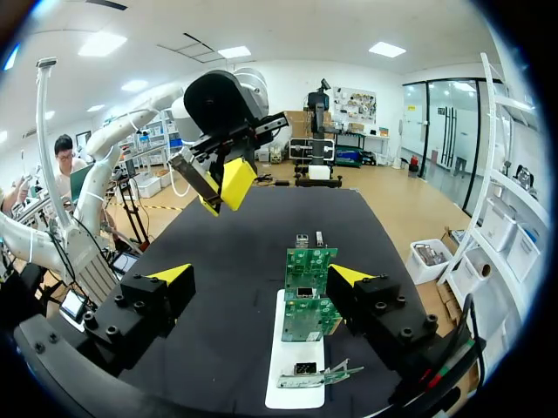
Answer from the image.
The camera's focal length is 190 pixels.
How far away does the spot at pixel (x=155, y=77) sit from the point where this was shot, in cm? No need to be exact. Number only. 316
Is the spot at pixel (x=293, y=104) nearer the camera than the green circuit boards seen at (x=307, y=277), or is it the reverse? green circuit boards seen at (x=307, y=277)
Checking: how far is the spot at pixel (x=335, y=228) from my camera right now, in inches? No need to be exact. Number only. 20
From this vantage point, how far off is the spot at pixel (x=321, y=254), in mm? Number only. 221
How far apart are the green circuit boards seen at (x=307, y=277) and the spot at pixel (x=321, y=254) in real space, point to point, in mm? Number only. 45
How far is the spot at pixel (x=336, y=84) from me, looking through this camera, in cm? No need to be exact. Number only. 332
